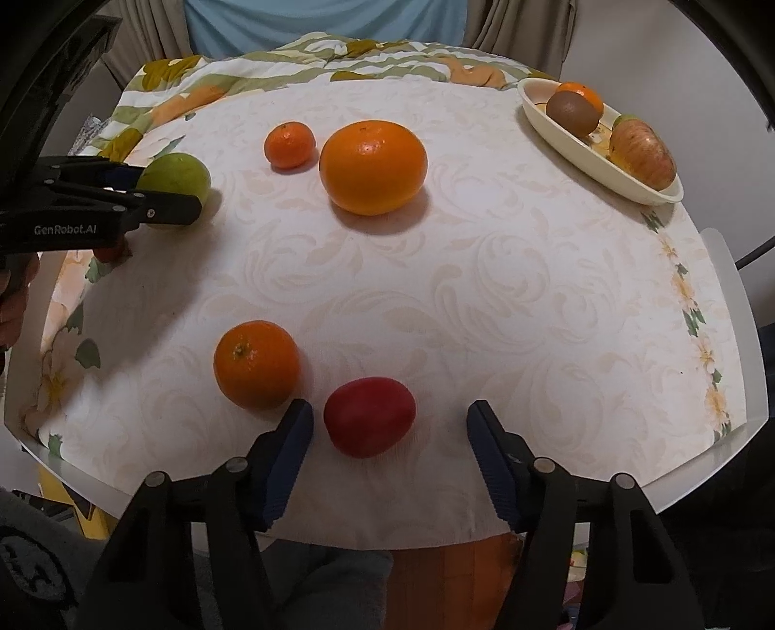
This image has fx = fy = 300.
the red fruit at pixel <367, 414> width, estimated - 3.4 centimeters
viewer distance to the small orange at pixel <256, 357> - 10.1 centimeters
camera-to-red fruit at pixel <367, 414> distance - 10.0 centimeters
